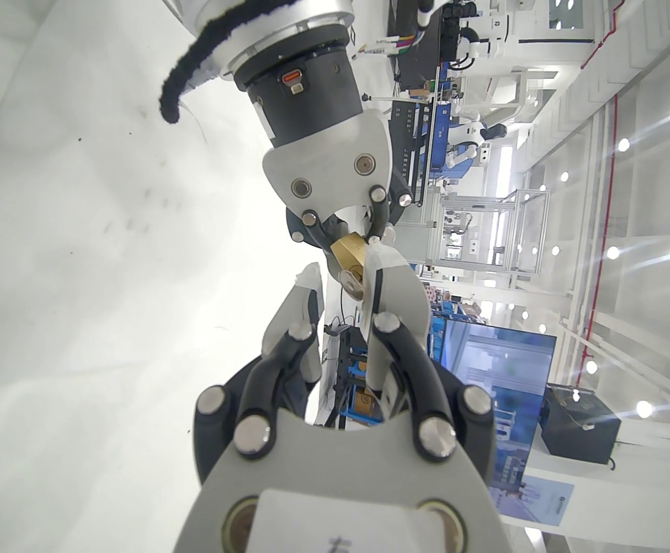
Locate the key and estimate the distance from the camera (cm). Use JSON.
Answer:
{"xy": [352, 284], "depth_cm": 15.9}

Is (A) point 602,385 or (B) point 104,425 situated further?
(A) point 602,385

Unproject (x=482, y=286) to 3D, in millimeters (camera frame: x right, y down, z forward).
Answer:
(2918, 190, 4824)

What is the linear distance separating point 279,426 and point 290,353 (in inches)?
0.88

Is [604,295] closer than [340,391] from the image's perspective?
No

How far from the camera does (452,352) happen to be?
1.792m

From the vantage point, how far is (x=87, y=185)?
0.172 metres

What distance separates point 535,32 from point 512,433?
236.83 inches

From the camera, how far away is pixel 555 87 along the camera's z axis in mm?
4295

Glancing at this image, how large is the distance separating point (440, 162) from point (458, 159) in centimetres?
61.0

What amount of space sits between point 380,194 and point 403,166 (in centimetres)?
286.1

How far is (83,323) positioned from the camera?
0.185 meters

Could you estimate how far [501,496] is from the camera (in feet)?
6.971

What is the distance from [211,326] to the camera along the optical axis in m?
0.306

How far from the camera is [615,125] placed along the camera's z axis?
133.83 inches

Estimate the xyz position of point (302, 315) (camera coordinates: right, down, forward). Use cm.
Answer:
(-1.1, 1.5, 9.5)

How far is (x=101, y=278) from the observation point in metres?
0.192

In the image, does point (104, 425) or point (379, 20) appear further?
point (379, 20)
